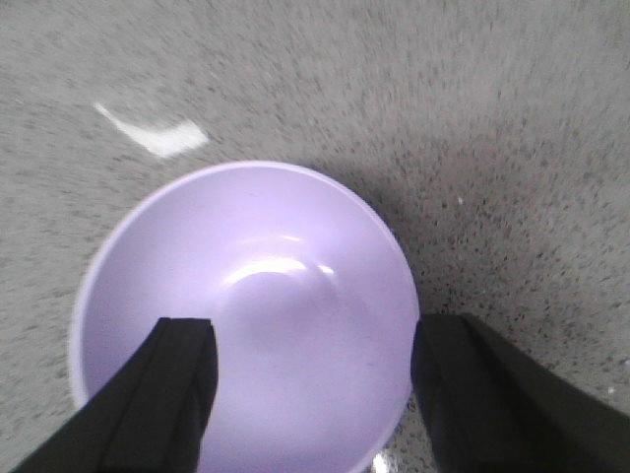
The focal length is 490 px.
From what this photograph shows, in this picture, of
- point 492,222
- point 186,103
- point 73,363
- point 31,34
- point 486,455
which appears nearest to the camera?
point 486,455

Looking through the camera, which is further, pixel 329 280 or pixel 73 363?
pixel 329 280

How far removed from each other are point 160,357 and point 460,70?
0.833 feet

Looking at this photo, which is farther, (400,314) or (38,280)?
(38,280)

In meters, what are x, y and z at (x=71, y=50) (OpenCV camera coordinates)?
(-0.150, -0.105, 0.304)

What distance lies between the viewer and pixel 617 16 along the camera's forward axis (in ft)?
0.967

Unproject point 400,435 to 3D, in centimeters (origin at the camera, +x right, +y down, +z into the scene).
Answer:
(4.1, 10.2, 23.5)

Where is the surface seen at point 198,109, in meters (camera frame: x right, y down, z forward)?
(-0.068, -0.065, 0.286)

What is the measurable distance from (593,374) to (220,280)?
18.7 cm

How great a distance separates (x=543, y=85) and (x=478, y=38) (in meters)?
0.047

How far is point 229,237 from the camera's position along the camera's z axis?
9.52 inches

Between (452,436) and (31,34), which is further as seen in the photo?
(31,34)

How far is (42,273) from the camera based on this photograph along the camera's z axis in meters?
0.265

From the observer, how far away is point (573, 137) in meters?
0.273

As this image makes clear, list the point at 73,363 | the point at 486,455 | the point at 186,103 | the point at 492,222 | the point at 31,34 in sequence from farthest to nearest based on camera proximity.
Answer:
the point at 31,34 > the point at 186,103 > the point at 492,222 > the point at 73,363 > the point at 486,455

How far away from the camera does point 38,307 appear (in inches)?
10.23

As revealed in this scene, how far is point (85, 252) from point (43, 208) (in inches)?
1.47

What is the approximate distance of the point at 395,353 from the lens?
0.659 ft

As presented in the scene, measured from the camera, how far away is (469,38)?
0.295 metres

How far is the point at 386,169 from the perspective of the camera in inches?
10.71

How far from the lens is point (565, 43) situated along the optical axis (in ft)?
0.953

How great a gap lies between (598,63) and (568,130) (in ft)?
0.159

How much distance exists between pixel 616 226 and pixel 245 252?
19.4 cm
